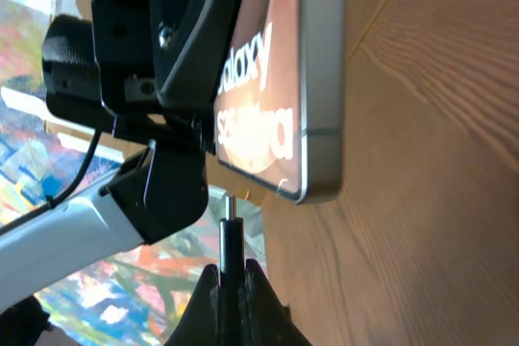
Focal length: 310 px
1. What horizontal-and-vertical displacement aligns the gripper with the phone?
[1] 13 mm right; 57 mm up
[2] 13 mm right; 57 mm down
[1]
